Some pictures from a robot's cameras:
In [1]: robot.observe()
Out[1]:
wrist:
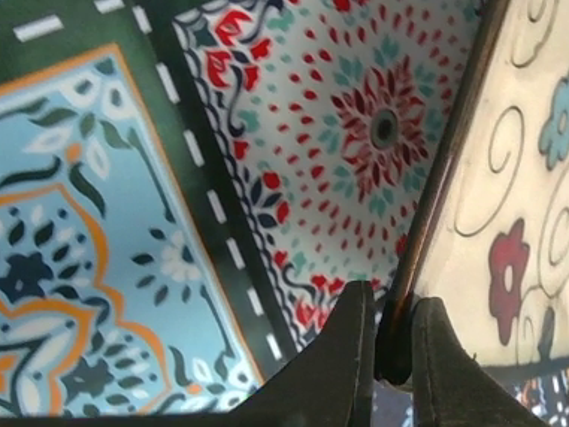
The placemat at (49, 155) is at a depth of 143 mm.
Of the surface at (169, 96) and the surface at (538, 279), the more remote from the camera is the surface at (538, 279).
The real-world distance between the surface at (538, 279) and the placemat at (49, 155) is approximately 147 mm.
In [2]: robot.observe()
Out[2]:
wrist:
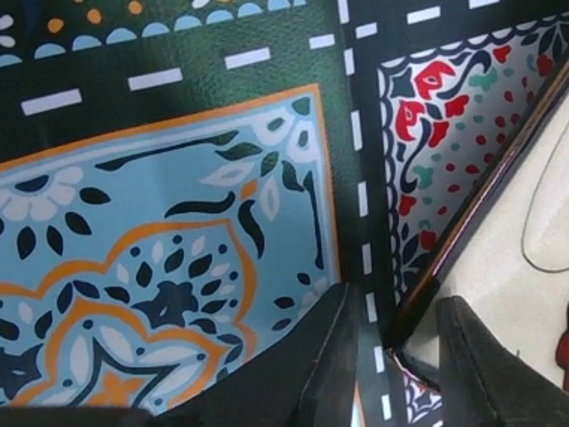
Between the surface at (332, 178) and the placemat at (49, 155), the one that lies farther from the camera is the surface at (332, 178).
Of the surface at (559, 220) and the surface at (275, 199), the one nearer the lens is the surface at (275, 199).
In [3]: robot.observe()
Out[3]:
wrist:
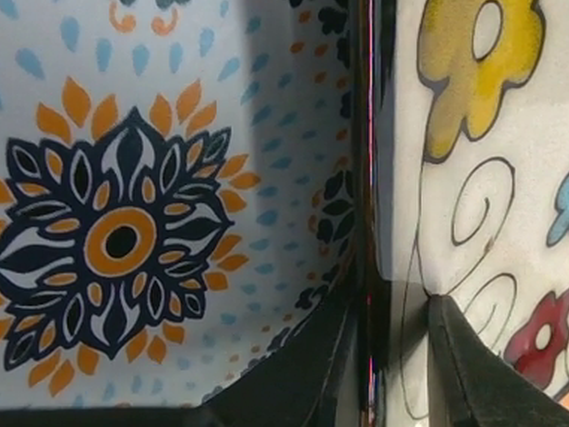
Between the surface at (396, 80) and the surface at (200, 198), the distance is 39 mm.
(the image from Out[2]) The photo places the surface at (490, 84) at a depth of 144 mm.
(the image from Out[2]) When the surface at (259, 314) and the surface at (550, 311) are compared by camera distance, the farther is the surface at (550, 311).
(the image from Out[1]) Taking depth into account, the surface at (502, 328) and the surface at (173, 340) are 93 mm apart.
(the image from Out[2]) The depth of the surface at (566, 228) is 160 mm.
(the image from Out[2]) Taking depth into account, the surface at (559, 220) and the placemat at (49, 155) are 117 mm apart.
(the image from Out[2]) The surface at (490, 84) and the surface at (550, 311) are 67 mm apart.
